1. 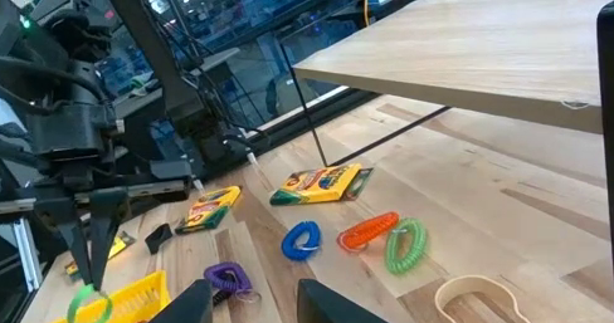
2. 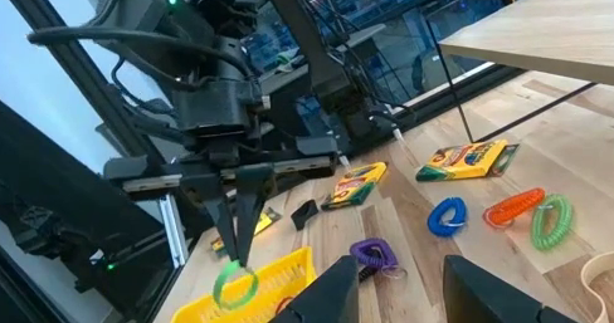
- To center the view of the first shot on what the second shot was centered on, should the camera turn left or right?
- Left
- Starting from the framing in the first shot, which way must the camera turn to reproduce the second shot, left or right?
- Left
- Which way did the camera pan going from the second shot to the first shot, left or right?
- Right
